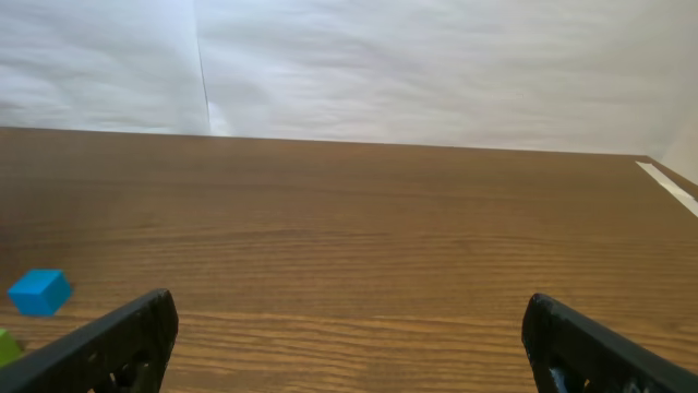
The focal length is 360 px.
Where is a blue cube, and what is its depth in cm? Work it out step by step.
Location: (40, 292)
Opposite edges: (27, 272), (54, 313)
Span in the image = sqrt((54 - 27)^2 + (313 - 272)^2) = 49 px
True span ≈ 4.3 cm
Depth = focal length * true span / span in the image = 360 * 4.3 / 49 = 31.6 cm
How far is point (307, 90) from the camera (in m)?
0.59
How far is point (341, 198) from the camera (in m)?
0.48
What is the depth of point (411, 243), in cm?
40.6
